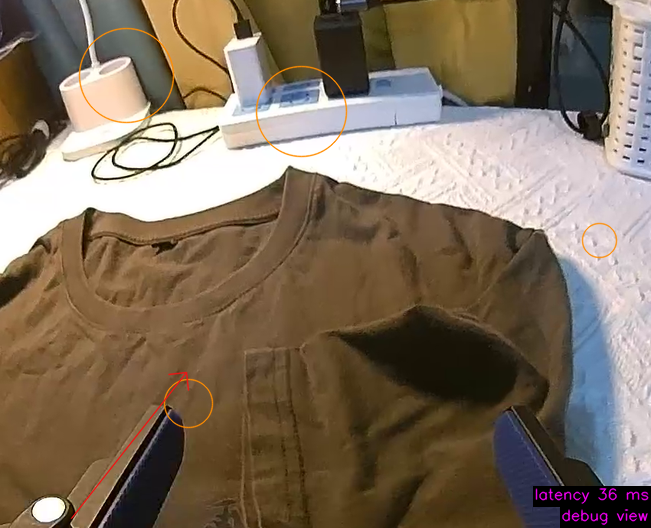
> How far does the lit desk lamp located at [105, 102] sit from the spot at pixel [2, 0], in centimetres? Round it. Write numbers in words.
Twenty centimetres.
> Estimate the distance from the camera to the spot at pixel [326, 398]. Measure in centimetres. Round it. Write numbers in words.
Nineteen centimetres.
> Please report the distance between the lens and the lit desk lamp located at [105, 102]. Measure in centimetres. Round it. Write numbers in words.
Forty-six centimetres.
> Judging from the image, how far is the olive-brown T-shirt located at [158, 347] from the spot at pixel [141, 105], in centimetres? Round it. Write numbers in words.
Thirty-six centimetres.
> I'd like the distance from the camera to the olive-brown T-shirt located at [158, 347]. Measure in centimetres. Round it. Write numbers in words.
Twenty-three centimetres.
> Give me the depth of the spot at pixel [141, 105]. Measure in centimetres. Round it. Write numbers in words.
Forty-eight centimetres.
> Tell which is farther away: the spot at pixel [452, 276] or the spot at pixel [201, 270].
The spot at pixel [201, 270].
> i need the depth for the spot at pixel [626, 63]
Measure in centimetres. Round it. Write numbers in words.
Twenty-four centimetres.
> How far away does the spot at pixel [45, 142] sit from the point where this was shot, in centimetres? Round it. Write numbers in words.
Forty-nine centimetres.
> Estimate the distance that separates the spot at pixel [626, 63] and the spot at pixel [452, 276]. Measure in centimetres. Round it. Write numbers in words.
Nineteen centimetres.
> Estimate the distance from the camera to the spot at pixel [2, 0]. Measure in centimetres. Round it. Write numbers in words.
Thirty-nine centimetres.
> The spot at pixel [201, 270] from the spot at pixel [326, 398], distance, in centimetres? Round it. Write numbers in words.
Twelve centimetres.
